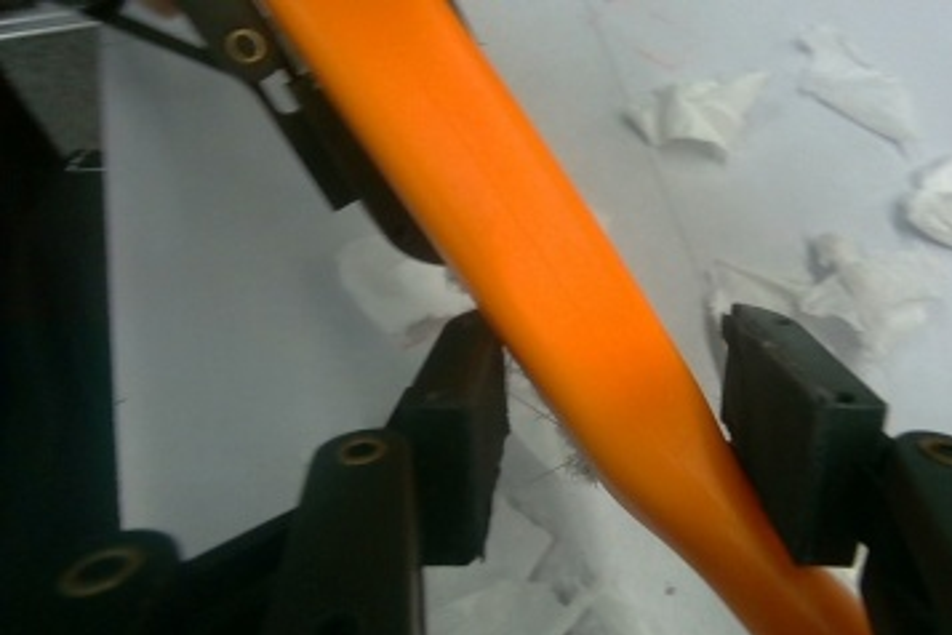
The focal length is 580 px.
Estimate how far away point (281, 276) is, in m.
0.202
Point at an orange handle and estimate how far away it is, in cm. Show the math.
Position in the image: (449, 140)
Edges: (516, 355), (630, 276)
Size in pixels = √((630 - 516)² + (355 - 276)²) = 139 px
Physical size ≈ 2.1 cm
Distance = focal length · physical size / size in pixels = 580 · 2.1 / 139 = 8.8 cm
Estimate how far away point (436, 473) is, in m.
0.074
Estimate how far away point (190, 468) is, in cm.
17.9
